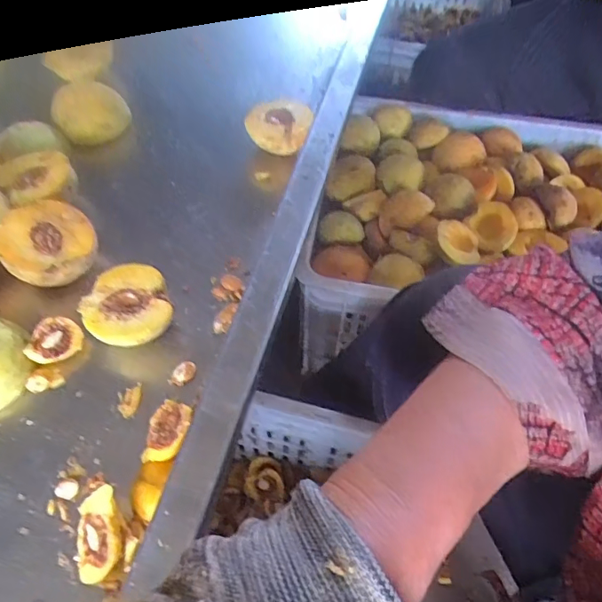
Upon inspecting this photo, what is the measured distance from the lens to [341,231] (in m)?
0.628

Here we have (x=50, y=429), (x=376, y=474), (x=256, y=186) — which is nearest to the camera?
(x=376, y=474)

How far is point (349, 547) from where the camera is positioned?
170 millimetres

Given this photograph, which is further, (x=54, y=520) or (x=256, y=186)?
(x=256, y=186)

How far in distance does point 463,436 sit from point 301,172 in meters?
0.257

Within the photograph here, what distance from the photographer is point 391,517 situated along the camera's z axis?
186 millimetres

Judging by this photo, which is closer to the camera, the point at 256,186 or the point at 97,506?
the point at 97,506

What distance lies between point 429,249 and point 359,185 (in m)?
0.146

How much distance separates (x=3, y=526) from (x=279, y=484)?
326 millimetres

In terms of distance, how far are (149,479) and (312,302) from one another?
0.336m

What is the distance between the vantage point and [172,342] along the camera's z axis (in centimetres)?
37.8

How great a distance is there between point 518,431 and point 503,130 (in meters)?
0.649

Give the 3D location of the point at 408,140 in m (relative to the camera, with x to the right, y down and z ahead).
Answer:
(0.155, -0.230, 0.709)

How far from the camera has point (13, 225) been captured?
0.373 m

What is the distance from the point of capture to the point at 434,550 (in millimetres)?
180

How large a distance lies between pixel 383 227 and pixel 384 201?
0.034 meters

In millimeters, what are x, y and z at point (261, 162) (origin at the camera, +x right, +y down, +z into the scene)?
(-37, -130, 466)

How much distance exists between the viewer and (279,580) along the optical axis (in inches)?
6.62

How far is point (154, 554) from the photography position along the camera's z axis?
0.246 meters

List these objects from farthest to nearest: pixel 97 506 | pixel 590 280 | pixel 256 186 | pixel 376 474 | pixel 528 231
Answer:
pixel 528 231 > pixel 256 186 > pixel 97 506 > pixel 590 280 > pixel 376 474

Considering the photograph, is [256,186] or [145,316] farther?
[256,186]

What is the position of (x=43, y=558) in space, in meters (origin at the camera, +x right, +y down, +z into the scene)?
(-0.151, 0.151, 0.290)

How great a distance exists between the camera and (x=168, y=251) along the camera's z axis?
416mm
